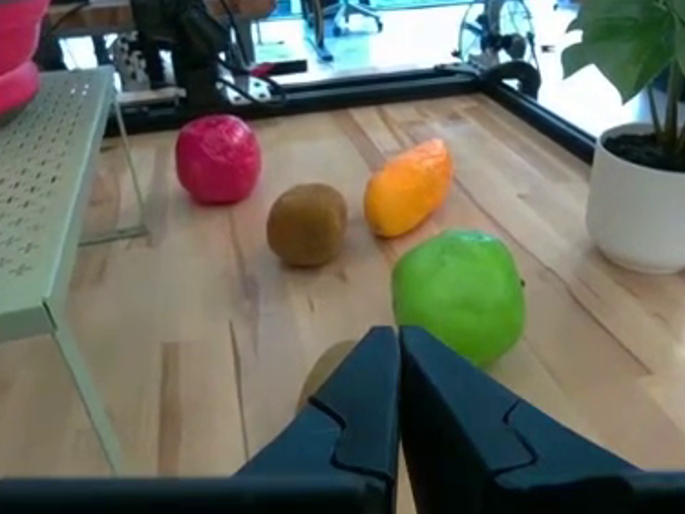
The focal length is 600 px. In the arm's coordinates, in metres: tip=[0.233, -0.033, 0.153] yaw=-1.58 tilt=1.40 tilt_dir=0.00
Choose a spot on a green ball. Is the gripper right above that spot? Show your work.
Green ball: at (457, 288)
Where the gripper would land: below the picture
Error right in the picture ≈ 0.038 m
Error up in the picture ≈ 0.174 m
Picture right, in the arm's axes = (cos(yaw), sin(yaw)) = (cos(-1.58), sin(-1.58)) = (-0.009, -1.000)
Picture up, in the arm's axes = (-sin(yaw), cos(yaw)) = (1.000, -0.009)
Move = error right × picture right + error up × picture up = 0.038 × (-0.009, -1.000) + 0.174 × (1.000, -0.009) = (0.174, -0.040) m
Goal = tip + move = (0.233, -0.033) + (0.174, -0.040) = (0.407, -0.073) m
Distance to move = √(0.174² + (-0.040)²) = 0.179 m
Lined up (within 0.02 m)? 0.179 ≥ 0.02, so no
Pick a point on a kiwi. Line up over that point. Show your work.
Kiwi: at (307, 213)
Where the gripper would land: below the picture
Error right in the picture ≈ -0.049 m
Error up in the picture ≈ 0.295 m
Picture right, in the arm's axes = (cos(yaw), sin(yaw)) = (cos(-1.58), sin(-1.58)) = (-0.009, -1.000)
Picture up, in the arm's axes = (-sin(yaw), cos(yaw)) = (1.000, -0.009)
Move = error right × picture right + error up × picture up = -0.049 × (-0.009, -1.000) + 0.295 × (1.000, -0.009) = (0.295, 0.046) m
Goal = tip + move = (0.233, -0.033) + (0.295, 0.046) = (0.528, 0.013) m
Distance to move = √(0.295² + 0.046²) = 0.299 m
Already lined up (within 0.02 m)? 0.299 ≥ 0.02, so no
